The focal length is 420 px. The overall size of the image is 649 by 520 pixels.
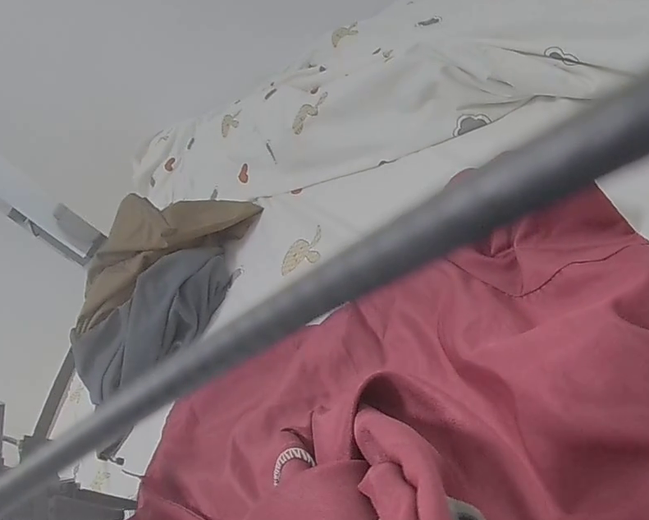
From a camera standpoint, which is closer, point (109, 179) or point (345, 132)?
point (345, 132)

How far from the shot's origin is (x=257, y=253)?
68.5 centimetres

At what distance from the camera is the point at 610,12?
31.8 centimetres

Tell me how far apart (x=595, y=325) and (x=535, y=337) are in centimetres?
3.7

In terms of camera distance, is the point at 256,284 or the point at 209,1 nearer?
the point at 256,284

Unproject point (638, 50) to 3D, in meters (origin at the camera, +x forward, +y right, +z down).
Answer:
(0.287, 0.263, -0.194)

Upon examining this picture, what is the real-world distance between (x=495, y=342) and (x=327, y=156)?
0.48 meters

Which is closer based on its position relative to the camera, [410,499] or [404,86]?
[410,499]

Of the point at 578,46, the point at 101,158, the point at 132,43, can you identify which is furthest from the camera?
the point at 101,158

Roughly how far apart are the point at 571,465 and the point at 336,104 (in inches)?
22.33

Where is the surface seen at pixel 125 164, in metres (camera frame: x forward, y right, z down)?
(1.676, -0.802, -0.378)

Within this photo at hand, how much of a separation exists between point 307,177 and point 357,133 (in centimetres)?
14.1

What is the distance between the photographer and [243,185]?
3.058 feet

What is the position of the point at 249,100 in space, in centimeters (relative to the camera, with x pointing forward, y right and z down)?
(102.7, -19.2, -38.2)

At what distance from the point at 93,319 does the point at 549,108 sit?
28.02 inches

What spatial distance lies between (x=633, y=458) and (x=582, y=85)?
1.130 feet

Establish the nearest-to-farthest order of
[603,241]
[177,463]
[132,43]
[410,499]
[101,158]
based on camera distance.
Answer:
[410,499], [603,241], [177,463], [132,43], [101,158]

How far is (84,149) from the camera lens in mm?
1681

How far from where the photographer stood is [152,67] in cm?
125.3

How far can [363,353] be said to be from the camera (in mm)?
358

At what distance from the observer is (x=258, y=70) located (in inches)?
45.24

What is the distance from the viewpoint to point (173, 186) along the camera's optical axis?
1.16m

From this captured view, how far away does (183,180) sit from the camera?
1.12 m
